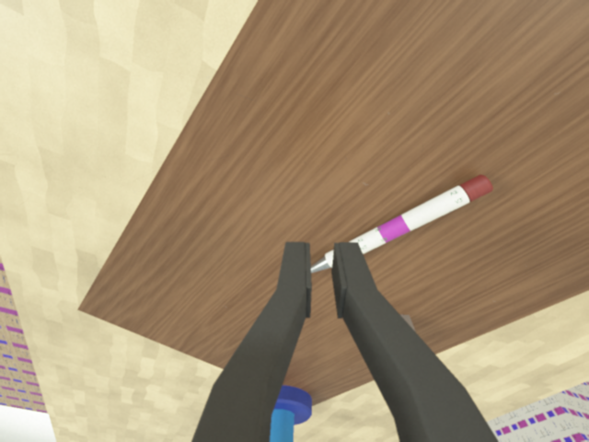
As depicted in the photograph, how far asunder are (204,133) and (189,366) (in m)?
0.311

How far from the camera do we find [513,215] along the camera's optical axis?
184 mm

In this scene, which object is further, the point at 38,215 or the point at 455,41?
the point at 38,215

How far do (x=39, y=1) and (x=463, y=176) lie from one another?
0.256 meters

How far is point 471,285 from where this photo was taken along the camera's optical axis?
0.745 ft

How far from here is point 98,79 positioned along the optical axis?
0.144m

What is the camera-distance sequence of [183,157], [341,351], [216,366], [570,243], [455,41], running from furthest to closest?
1. [216,366]
2. [341,351]
3. [570,243]
4. [183,157]
5. [455,41]

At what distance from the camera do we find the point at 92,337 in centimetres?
29.8

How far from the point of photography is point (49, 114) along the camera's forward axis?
156 millimetres

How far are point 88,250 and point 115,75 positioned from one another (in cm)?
15.4

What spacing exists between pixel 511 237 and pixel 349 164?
0.143 metres

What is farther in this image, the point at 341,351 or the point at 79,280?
the point at 341,351

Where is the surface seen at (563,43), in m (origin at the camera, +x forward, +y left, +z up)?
(0.127, -0.136, 0.089)

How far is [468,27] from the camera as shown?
0.125m

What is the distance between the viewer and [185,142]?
6.40 inches

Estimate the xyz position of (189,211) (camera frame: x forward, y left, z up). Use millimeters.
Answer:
(192, 80, 7)

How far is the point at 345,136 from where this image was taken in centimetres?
15.7
